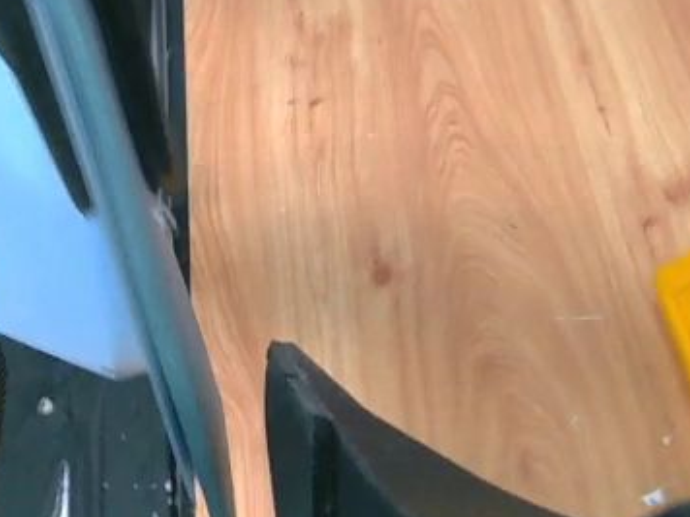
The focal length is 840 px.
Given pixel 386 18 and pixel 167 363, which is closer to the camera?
pixel 167 363

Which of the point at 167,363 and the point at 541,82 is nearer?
the point at 167,363

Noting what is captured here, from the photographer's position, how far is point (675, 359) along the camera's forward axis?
45.1 cm

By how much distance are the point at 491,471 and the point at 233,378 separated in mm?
144

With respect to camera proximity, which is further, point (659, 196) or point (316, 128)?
point (316, 128)

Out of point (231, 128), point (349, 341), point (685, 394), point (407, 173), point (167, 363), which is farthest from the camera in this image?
point (231, 128)

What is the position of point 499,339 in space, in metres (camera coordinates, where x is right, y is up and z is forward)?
(0.078, -0.043, 0.466)

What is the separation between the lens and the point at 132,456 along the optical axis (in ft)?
1.516

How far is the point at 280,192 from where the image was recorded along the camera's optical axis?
0.525 meters

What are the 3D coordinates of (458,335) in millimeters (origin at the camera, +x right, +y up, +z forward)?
(58, -42, 470)

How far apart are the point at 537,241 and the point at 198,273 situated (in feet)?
0.638

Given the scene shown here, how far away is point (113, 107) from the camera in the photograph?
135mm

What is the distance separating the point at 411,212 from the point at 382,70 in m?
0.106

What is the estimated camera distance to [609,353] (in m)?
0.456

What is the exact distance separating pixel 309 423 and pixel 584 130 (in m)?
0.439

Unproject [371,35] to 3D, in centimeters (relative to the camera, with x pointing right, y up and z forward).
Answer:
(1.5, 14.7, 56.5)

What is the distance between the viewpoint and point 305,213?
20.28 inches

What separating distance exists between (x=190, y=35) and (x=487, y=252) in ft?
0.873

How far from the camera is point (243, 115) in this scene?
55.5cm

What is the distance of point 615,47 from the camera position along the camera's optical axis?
1.750 feet

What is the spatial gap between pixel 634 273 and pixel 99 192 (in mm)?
387

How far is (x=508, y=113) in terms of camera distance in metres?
0.524

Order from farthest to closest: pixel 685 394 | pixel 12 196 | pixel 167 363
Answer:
pixel 685 394, pixel 12 196, pixel 167 363
